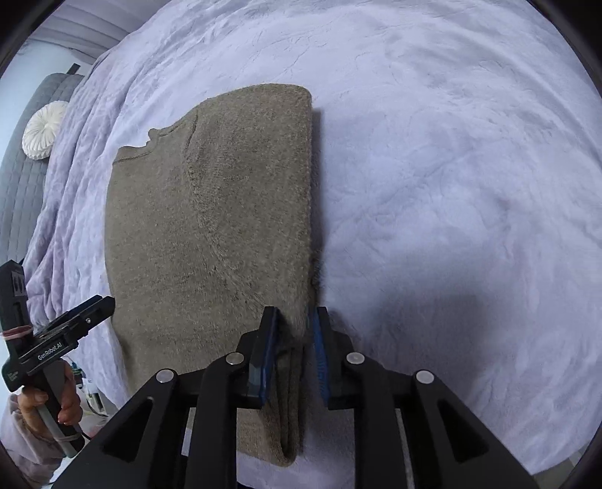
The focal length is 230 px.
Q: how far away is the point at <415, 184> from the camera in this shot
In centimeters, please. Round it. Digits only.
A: 11
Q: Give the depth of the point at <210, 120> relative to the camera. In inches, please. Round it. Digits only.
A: 6
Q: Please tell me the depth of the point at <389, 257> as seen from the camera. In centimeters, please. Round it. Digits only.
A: 11
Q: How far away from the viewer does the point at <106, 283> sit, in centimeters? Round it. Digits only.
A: 26
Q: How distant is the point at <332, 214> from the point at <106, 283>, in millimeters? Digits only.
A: 338
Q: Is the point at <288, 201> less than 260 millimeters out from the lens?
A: yes
